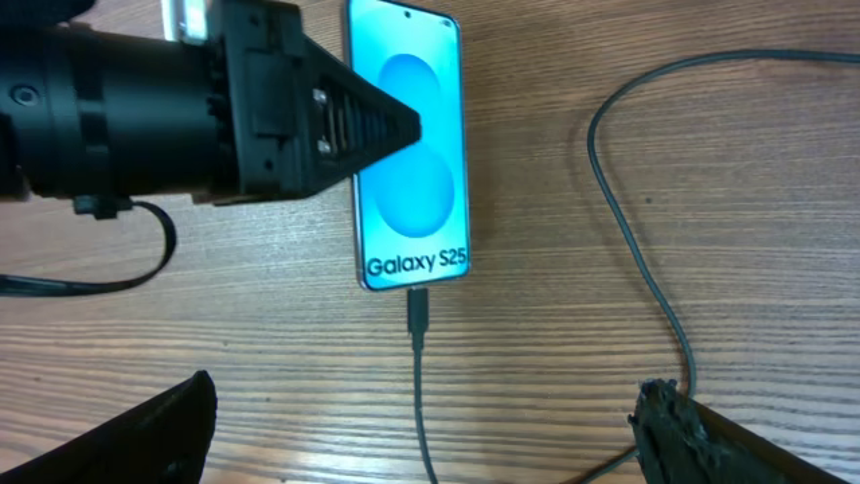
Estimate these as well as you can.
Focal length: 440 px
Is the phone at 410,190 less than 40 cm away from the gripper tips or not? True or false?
True
